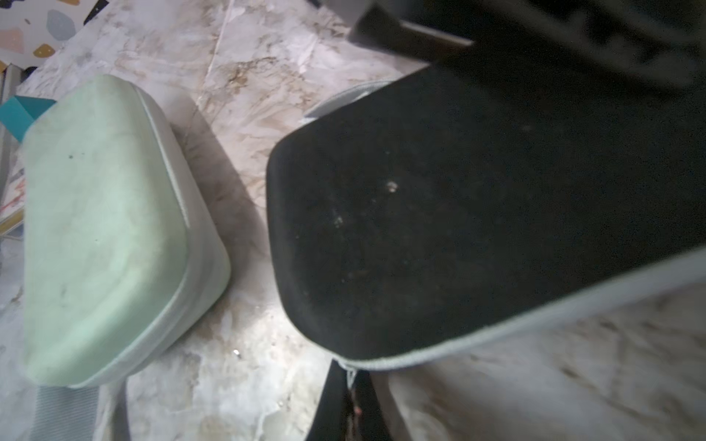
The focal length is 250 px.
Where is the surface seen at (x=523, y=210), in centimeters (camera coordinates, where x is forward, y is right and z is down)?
(6.5, 4.6, -0.2)

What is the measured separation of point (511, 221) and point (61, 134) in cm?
23.6

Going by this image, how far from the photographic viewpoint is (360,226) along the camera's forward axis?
0.261 ft

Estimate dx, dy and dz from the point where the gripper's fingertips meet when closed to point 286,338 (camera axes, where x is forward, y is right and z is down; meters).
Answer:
(0.015, -0.028, -0.001)

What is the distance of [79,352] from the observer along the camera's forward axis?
0.09 metres

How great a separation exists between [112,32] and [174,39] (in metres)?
0.14

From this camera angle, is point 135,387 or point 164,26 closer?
point 135,387

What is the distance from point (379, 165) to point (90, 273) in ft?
0.41

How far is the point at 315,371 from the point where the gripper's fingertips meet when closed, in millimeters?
18

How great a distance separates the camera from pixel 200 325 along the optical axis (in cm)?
12.6

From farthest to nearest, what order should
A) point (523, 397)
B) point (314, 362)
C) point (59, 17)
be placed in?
point (59, 17)
point (314, 362)
point (523, 397)

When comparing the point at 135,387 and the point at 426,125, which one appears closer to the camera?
the point at 426,125

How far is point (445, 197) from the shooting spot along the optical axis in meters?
0.08

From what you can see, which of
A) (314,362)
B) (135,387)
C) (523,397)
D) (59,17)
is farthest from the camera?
(59,17)

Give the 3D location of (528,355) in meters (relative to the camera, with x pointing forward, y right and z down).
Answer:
(0.083, 0.061, 0.043)

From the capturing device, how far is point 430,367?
0.09 metres

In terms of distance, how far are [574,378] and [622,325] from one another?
22mm

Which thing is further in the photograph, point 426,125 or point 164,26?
point 164,26

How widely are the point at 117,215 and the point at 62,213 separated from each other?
0.04 m

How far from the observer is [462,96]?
0.09 metres

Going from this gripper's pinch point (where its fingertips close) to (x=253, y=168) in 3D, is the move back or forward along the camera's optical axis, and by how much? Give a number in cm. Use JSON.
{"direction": "forward", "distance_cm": 5.6}

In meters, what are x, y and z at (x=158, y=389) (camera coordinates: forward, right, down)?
(0.122, -0.093, 0.078)

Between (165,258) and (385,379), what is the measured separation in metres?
0.10

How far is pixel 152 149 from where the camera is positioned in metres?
0.13

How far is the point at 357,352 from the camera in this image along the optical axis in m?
0.06

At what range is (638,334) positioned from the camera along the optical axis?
7.7cm

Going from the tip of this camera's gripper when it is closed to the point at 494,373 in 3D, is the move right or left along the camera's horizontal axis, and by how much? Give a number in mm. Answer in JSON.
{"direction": "right", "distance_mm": 49}
